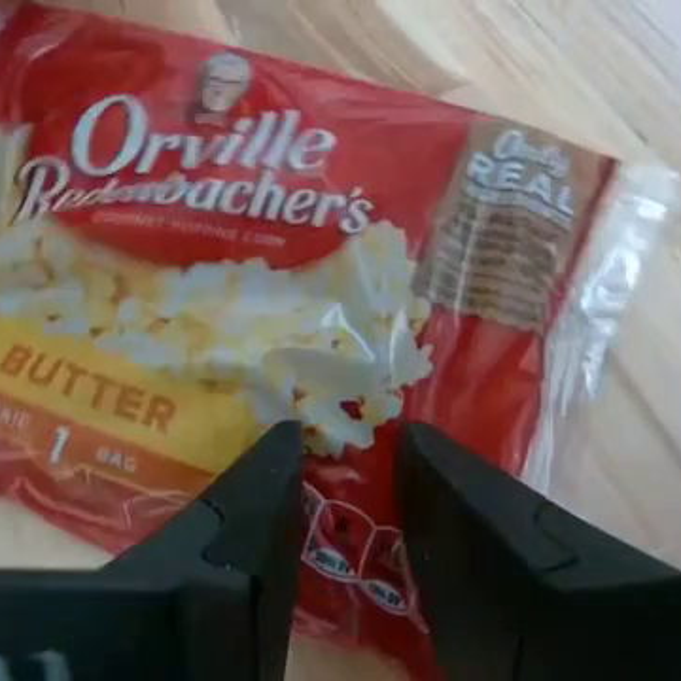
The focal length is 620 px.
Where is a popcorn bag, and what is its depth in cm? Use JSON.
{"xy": [275, 243], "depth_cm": 11.8}
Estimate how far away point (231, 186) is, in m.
0.121
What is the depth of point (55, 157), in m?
0.127
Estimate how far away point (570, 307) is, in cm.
11.4
